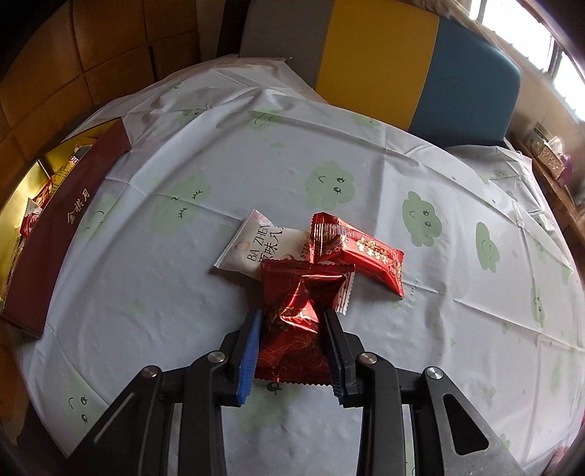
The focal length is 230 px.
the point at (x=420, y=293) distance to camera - 14.7 centimeters.
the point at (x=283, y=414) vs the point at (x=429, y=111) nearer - The point at (x=283, y=414).
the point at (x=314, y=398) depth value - 10.9 centimeters.
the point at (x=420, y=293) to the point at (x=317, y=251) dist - 9.0 centimeters.
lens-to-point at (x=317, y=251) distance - 12.6 centimeters.
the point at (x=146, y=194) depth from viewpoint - 18.3 centimeters.
